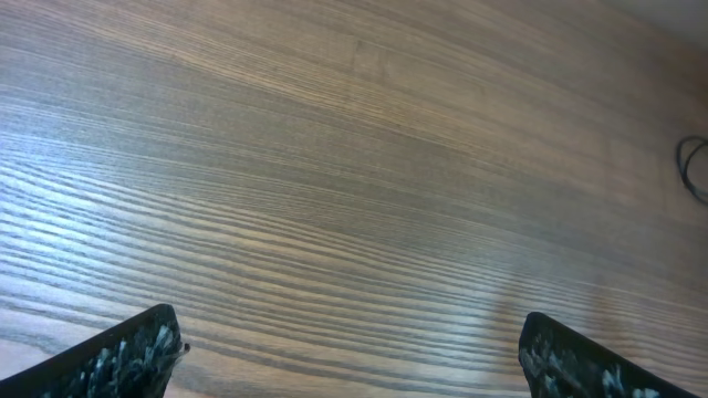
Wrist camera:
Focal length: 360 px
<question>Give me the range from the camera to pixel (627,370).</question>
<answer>6.3 centimeters</answer>
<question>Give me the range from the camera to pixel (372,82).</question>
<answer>38.3 centimeters</answer>
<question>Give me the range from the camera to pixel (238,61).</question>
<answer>33.6 centimeters</answer>
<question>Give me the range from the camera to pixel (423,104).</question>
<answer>39.9 centimeters</answer>
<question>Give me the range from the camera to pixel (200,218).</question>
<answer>28.3 centimeters</answer>
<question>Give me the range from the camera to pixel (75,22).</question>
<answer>29.6 centimeters</answer>
